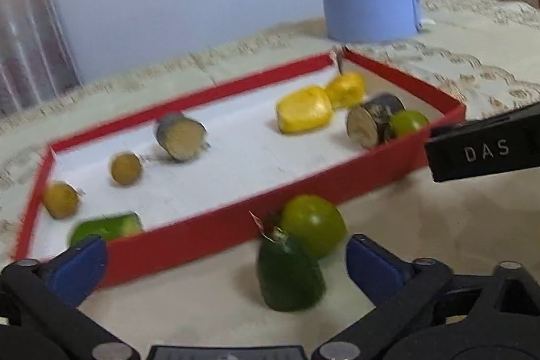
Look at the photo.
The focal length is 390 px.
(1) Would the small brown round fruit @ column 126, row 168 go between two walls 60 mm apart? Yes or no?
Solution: yes
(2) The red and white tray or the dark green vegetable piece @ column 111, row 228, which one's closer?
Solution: Between the dark green vegetable piece @ column 111, row 228 and the red and white tray, the one more in the foreground is the dark green vegetable piece.
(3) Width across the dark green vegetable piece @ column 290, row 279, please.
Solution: The physical width of the dark green vegetable piece @ column 290, row 279 comes out to 27 mm.
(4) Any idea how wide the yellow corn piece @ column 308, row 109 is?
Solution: The physical width of the yellow corn piece @ column 308, row 109 comes out to 48 mm.
